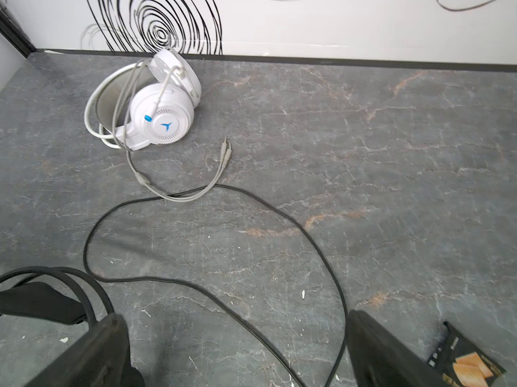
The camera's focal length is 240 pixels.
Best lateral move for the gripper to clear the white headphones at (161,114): right.
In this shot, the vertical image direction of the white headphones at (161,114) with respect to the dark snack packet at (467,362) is up.
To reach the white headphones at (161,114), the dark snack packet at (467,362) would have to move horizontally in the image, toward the left.
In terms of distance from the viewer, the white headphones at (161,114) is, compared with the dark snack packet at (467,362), farther.
